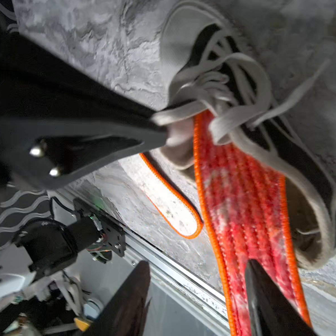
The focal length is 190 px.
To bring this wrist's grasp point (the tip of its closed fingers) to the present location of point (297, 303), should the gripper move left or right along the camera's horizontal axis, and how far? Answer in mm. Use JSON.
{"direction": "right", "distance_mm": 65}

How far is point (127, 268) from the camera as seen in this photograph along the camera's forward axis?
18.23 inches

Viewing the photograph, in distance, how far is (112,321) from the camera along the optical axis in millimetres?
65

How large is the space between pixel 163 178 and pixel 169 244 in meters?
0.12

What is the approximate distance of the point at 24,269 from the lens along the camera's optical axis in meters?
0.36

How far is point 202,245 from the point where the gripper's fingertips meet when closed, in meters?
0.20

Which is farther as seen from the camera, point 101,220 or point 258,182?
point 101,220

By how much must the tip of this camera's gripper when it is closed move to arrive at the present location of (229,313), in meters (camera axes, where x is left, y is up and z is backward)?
(-0.029, -0.051, -0.039)

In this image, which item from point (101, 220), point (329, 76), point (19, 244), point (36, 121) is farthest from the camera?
point (101, 220)

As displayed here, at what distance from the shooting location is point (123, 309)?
0.227ft

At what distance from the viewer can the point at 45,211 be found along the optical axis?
0.71 metres

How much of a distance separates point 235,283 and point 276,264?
1.26 inches

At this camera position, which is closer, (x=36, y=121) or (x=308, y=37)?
(x=36, y=121)

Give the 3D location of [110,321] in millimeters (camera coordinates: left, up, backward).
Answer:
(18, -46, -65)

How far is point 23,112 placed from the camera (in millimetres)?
87

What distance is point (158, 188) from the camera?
0.30 metres

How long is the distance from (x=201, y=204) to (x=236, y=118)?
2.42 inches

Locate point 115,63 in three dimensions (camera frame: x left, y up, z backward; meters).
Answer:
(0.075, 0.144, -0.292)

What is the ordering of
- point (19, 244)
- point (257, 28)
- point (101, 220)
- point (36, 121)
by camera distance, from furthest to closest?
point (101, 220)
point (19, 244)
point (257, 28)
point (36, 121)

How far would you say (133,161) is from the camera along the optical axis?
328 millimetres

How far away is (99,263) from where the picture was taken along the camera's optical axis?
56.2 cm

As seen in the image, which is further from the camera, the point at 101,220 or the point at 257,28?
the point at 101,220

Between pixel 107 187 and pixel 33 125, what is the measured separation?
1.140ft

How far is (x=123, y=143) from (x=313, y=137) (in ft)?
0.52

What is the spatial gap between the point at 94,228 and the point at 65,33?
1.188ft

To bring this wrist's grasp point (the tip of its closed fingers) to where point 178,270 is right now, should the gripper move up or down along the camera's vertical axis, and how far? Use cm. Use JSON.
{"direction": "down", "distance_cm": 12.2}

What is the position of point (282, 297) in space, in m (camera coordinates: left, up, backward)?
(-0.042, -0.044, -0.063)
